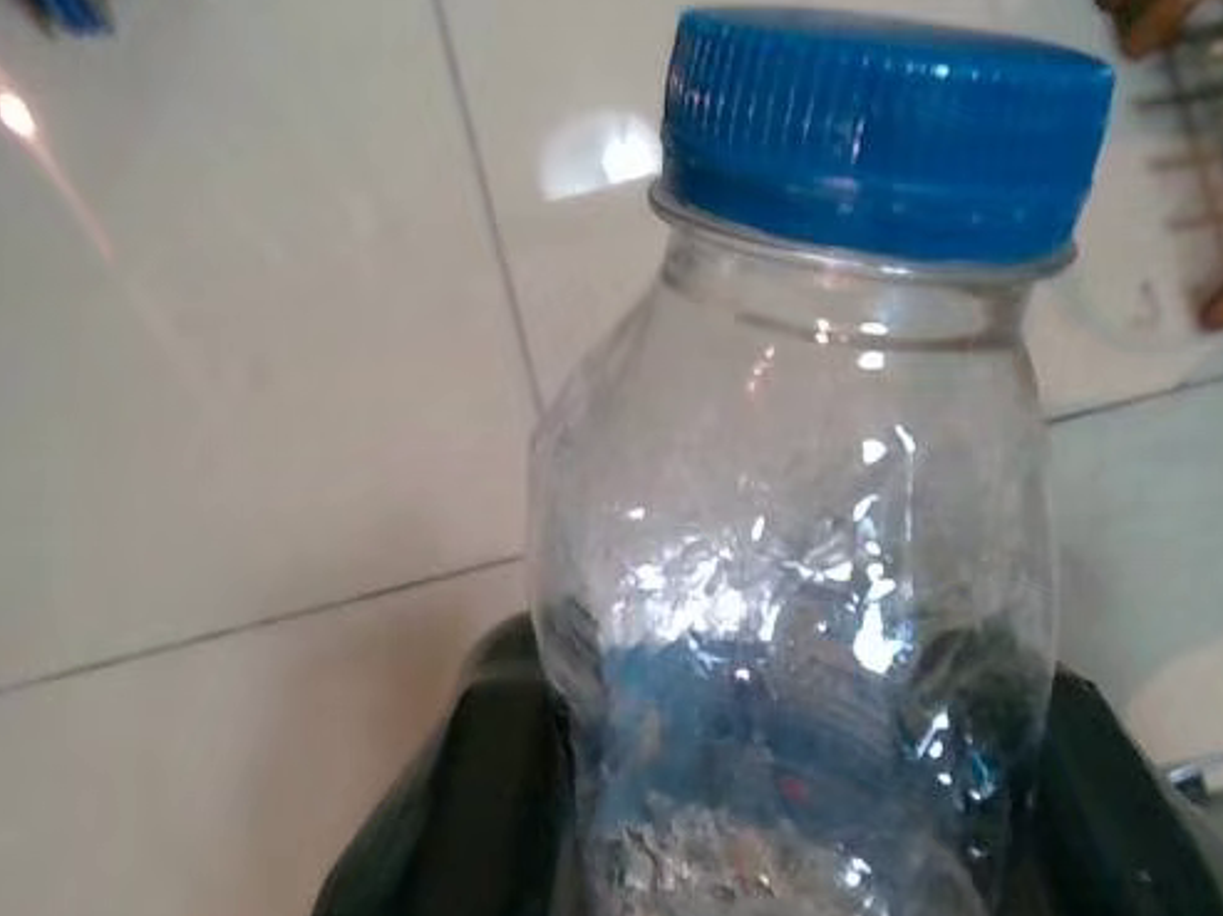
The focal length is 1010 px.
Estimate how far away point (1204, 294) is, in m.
0.70
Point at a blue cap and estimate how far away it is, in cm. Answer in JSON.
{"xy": [891, 100], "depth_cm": 6.1}
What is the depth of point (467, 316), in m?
0.67
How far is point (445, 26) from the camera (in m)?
0.69
